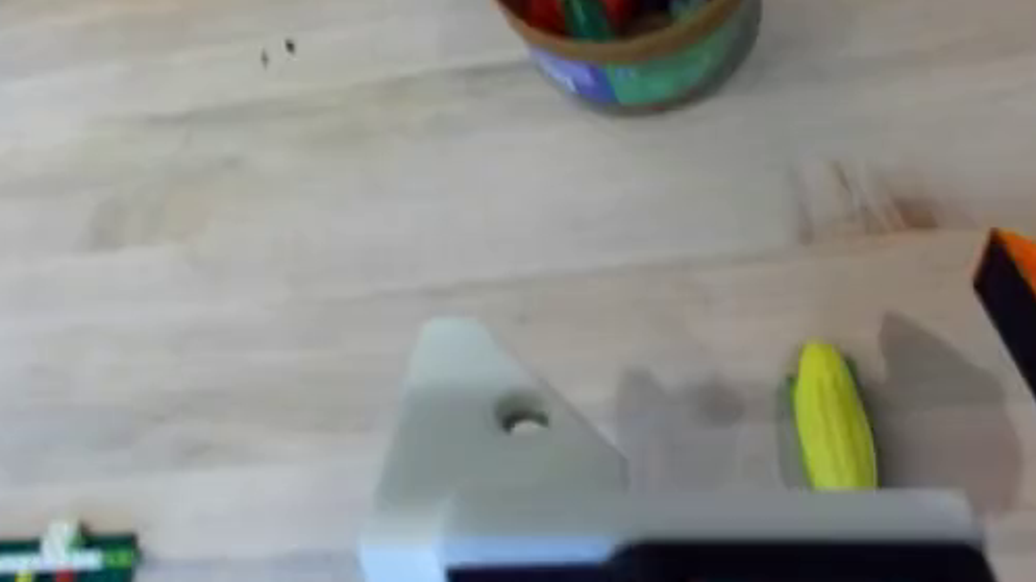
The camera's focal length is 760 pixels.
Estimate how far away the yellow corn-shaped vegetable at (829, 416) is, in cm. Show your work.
True span ≈ 3.2 cm
Edge pixels: (795, 424), (865, 409)
Span in pixels = √((865 − 795)² + (424 − 409)²) = 72 px
Depth = focal length × true span / span in pixels = 760 × 3.2 / 72 = 33.8 cm
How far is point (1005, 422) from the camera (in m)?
0.363
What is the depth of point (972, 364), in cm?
37.2
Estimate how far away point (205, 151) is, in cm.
48.4
